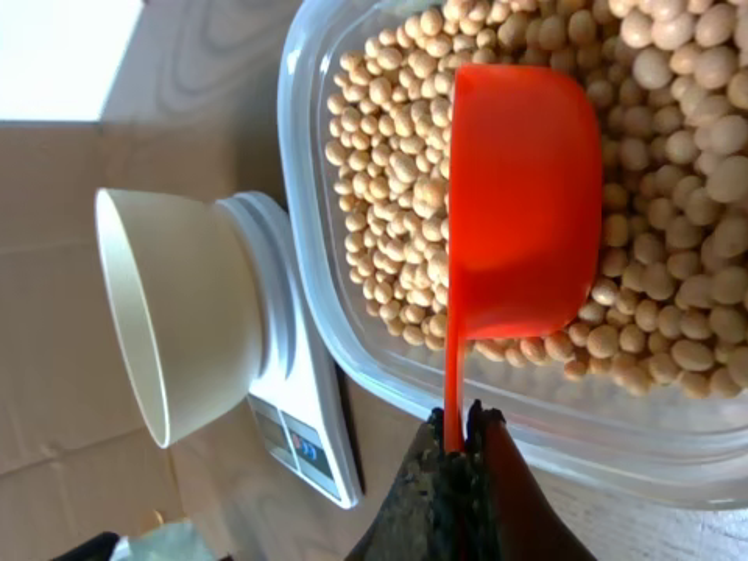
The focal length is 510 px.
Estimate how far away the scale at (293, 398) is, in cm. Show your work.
Physical span ≈ 21.7 cm
Edges: (250, 194), (312, 485)
Span in pixels = √((312 − 250)² + (485 − 194)²) = 298 px
Distance from the camera = focal length × physical span ÷ span in pixels = 510 × 21.7 ÷ 298 = 37.1 cm
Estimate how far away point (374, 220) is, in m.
0.162
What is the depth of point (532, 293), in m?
0.096
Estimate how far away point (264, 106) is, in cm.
34.7
